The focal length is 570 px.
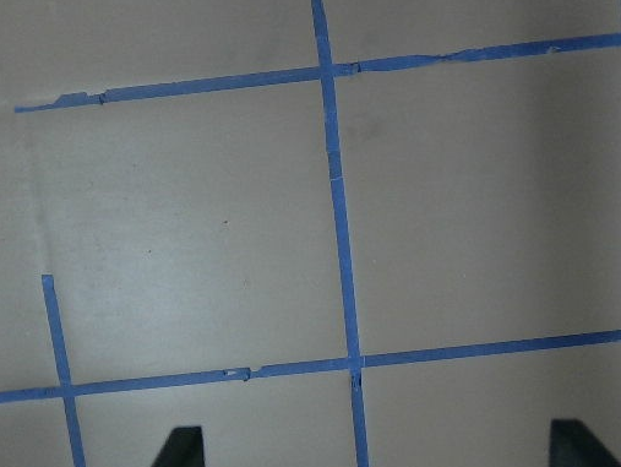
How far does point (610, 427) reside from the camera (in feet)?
1.62

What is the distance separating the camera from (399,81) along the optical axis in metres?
0.45

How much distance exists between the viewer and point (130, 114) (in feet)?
1.51

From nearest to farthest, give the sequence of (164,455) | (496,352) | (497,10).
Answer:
(164,455) < (497,10) < (496,352)

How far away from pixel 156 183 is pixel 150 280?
0.267ft

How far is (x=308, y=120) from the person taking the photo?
45.6 centimetres

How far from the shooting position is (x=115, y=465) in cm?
50.8

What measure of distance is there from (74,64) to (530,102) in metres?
0.36

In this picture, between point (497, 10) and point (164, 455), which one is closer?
point (164, 455)

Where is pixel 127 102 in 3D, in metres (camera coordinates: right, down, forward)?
(-0.145, -0.104, 0.458)

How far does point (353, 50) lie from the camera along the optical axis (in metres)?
0.45

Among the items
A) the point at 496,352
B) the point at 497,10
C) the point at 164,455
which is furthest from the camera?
the point at 496,352

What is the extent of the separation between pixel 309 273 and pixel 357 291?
4.3 centimetres

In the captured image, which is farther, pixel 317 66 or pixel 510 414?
pixel 510 414

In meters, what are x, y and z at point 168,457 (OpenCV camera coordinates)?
(-0.032, 0.051, 0.129)

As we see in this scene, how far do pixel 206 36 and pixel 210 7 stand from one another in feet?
0.07

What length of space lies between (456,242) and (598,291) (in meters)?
0.13

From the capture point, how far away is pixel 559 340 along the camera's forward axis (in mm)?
481

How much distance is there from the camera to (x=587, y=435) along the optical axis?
0.13 metres

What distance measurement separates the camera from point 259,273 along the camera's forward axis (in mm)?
478

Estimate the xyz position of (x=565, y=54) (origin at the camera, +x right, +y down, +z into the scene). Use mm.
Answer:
(201, -141, 441)

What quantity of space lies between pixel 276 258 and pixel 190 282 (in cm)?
7.5

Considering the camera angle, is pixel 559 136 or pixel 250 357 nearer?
pixel 559 136
